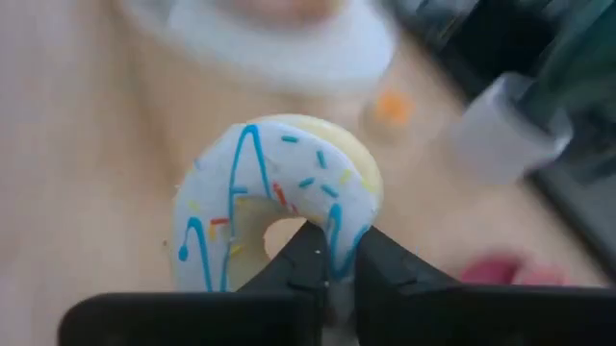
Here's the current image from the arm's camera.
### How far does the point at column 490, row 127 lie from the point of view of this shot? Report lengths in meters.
Estimated at 0.31 meters.

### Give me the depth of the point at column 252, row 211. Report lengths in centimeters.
Close to 10 centimeters.

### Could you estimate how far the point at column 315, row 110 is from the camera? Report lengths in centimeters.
31 centimeters or so.

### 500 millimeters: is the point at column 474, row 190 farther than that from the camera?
No

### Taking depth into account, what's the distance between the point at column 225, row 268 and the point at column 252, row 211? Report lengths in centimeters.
My estimate is 2 centimeters.

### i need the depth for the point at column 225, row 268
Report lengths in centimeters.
10 centimeters or so.

